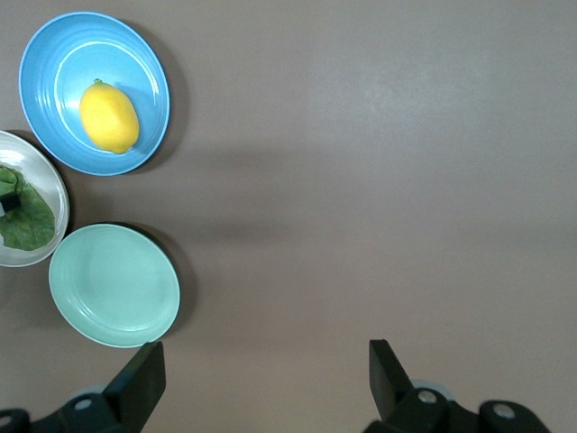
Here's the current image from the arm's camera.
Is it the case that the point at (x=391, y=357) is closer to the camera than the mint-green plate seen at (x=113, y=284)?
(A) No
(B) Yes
B
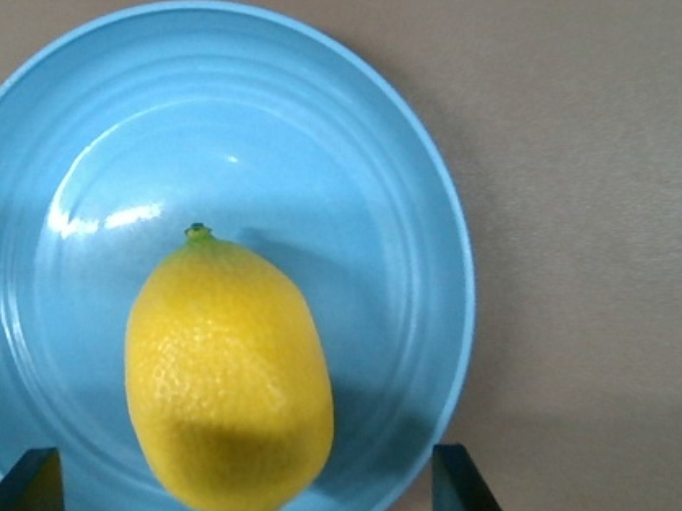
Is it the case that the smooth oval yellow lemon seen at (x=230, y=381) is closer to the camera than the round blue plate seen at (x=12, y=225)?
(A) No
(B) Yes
B
